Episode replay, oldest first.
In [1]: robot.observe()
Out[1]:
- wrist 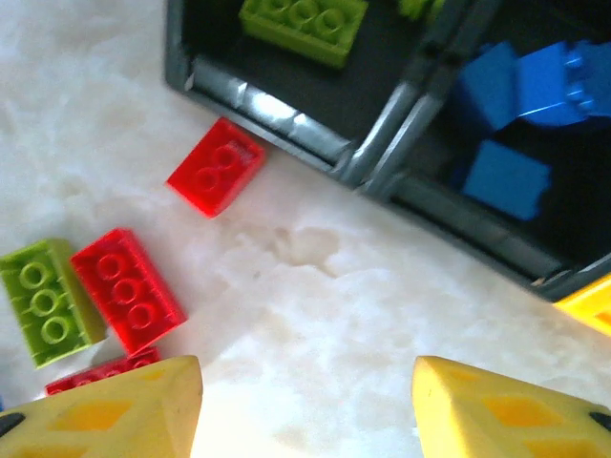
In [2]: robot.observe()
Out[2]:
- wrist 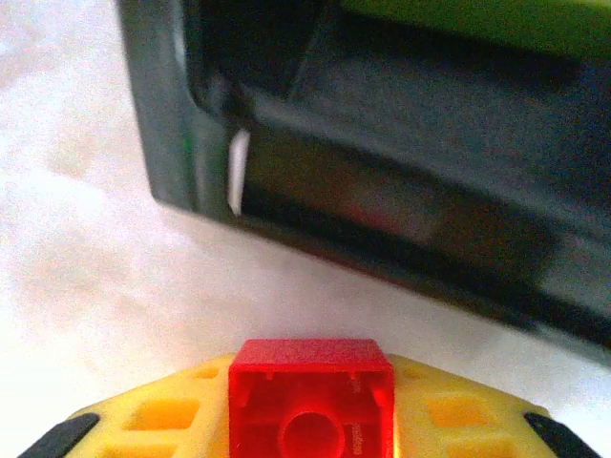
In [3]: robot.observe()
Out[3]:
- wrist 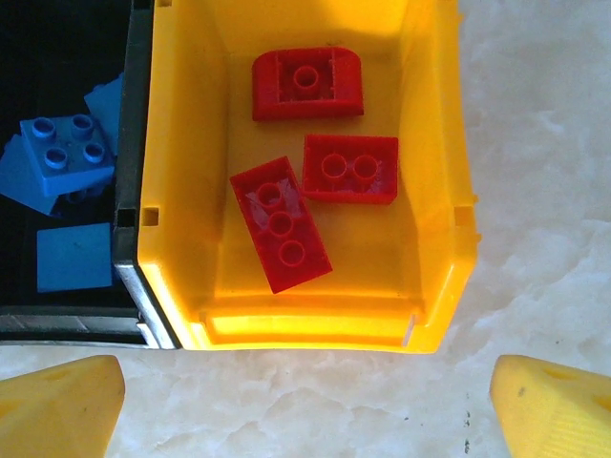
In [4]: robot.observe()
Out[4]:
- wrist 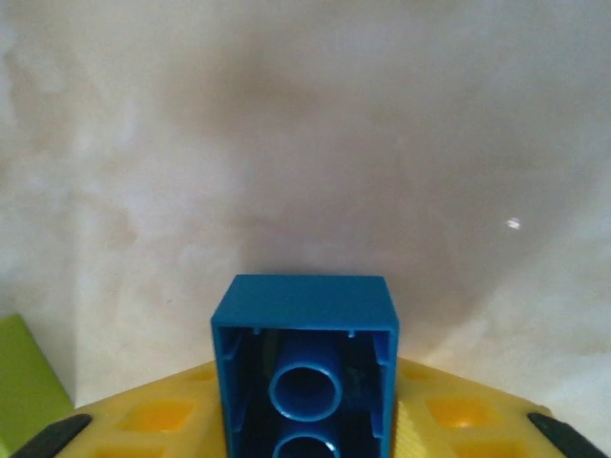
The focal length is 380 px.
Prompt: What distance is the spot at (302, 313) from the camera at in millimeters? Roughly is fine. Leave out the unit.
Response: 68

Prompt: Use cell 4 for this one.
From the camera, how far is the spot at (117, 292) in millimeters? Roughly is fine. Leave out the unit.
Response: 90

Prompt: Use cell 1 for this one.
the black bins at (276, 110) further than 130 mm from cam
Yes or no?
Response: yes

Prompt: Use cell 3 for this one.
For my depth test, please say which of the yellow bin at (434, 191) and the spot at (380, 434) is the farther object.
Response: spot at (380, 434)

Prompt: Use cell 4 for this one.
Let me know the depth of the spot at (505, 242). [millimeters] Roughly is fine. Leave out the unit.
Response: 79

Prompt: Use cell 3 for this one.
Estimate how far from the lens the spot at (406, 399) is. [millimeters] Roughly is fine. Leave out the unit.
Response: 200

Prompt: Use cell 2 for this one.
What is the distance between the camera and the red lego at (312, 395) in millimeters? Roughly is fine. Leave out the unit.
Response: 72

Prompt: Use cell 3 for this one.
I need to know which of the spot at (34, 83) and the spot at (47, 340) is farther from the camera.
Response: spot at (34, 83)

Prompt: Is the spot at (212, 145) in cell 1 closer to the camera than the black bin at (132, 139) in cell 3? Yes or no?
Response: no

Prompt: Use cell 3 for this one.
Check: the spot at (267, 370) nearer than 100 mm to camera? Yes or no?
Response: no

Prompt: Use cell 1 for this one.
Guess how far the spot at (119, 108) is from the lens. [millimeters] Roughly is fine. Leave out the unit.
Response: 230

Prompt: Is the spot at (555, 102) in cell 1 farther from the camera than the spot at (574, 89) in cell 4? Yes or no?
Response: yes

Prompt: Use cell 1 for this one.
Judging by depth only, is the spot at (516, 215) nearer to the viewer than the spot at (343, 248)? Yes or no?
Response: yes

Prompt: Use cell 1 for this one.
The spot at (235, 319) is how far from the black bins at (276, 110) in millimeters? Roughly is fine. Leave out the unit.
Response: 122

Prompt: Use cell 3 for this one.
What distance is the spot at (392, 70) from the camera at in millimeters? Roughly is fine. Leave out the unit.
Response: 219

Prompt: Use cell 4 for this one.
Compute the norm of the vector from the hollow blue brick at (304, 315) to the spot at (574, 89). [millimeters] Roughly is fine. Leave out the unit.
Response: 66

